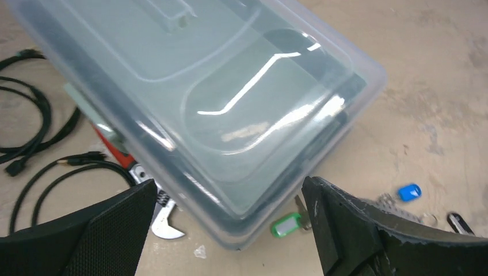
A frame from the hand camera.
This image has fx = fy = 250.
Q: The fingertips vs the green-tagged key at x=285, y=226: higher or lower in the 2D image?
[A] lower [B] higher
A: [B]
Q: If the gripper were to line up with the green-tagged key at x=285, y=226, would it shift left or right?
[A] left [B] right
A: [B]
